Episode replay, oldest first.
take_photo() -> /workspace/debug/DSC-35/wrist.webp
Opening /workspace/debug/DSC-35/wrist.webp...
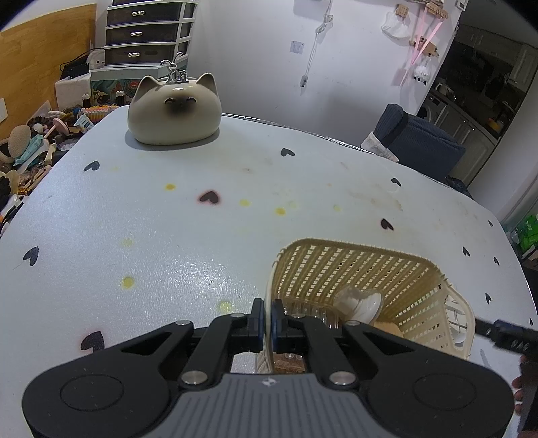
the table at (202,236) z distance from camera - 0.30 m.
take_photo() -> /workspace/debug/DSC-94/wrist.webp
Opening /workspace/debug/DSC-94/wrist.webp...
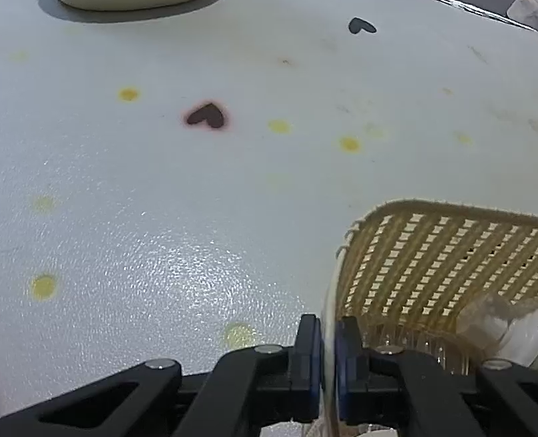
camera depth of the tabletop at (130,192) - 0.29 m.
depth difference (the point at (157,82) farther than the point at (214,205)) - 0.06 m.
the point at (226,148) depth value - 0.32 m.
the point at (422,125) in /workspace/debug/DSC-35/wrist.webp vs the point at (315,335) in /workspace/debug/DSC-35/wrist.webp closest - The point at (315,335) in /workspace/debug/DSC-35/wrist.webp.
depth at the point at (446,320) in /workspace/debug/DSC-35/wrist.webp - 0.20 m.
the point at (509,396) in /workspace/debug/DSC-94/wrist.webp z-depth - 0.08 m.
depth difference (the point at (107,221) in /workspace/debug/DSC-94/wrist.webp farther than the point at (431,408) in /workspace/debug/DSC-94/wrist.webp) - 0.20 m.
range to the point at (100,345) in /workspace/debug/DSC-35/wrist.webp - 0.19 m.
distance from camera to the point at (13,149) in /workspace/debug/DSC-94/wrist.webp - 0.30 m.
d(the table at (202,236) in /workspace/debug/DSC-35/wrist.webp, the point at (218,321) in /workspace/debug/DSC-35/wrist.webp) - 0.21 m.
